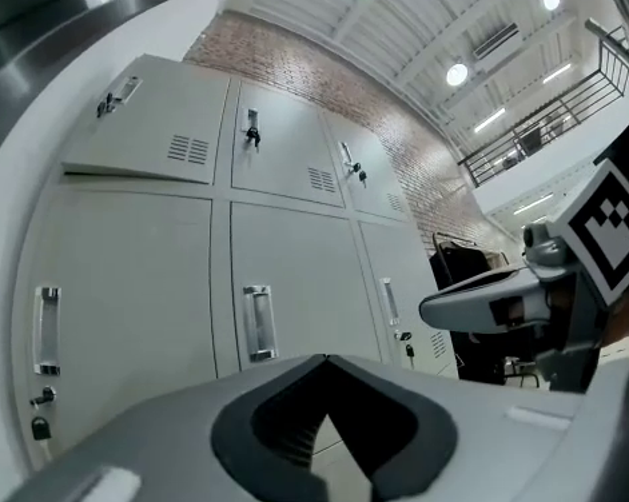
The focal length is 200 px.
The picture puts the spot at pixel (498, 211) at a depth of 343.4 cm.
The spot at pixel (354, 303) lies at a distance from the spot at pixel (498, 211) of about 507.8 cm.
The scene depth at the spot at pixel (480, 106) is 343.7 cm.
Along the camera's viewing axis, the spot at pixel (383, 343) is 37.8 cm out.
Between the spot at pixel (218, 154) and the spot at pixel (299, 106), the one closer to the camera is the spot at pixel (218, 154).
